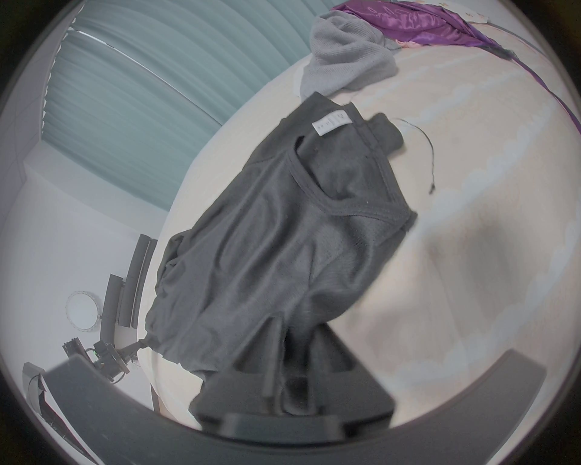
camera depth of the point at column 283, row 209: 126 millimetres
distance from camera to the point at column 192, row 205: 414 millimetres
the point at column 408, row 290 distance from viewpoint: 71 millimetres
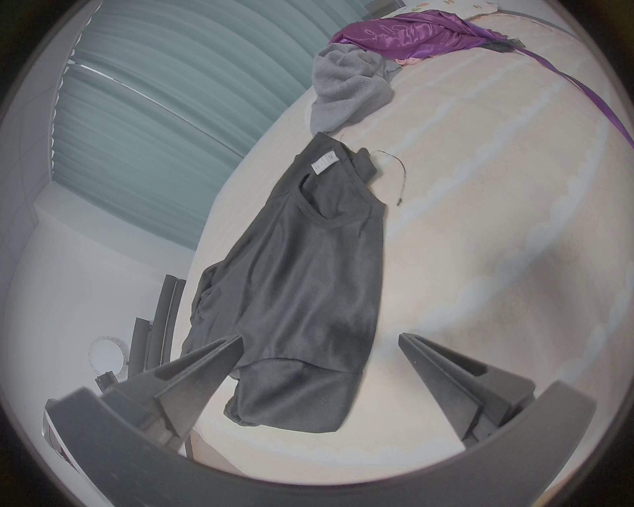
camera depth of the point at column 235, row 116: 1065 millimetres
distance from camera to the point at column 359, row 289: 131 millimetres
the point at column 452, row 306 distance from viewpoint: 84 millimetres
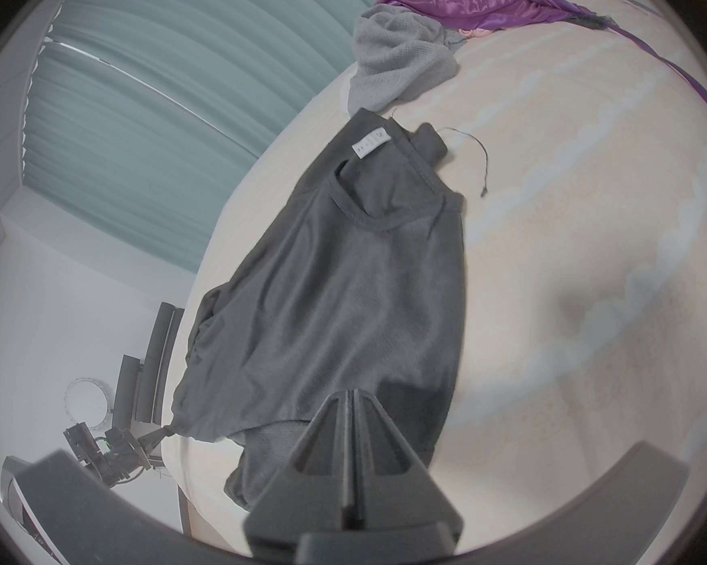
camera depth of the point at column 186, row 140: 1042 millimetres
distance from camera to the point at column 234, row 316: 223 millimetres
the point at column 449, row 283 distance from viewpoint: 103 millimetres
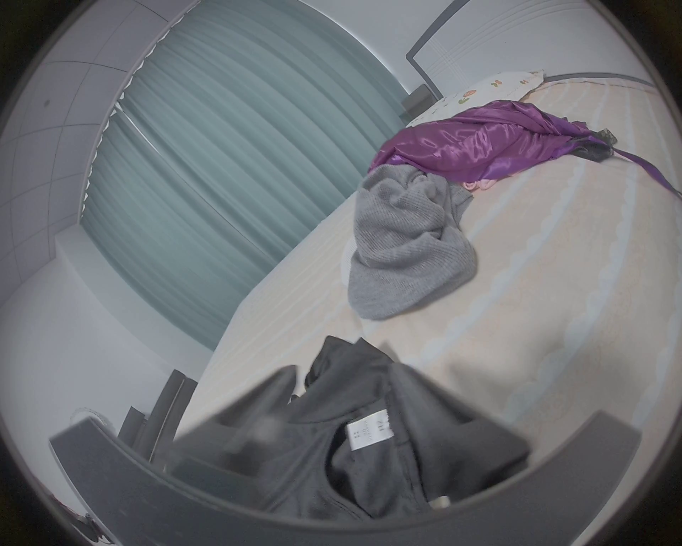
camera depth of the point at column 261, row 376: 316 millimetres
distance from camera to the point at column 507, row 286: 124 millimetres
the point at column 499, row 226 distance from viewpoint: 165 millimetres
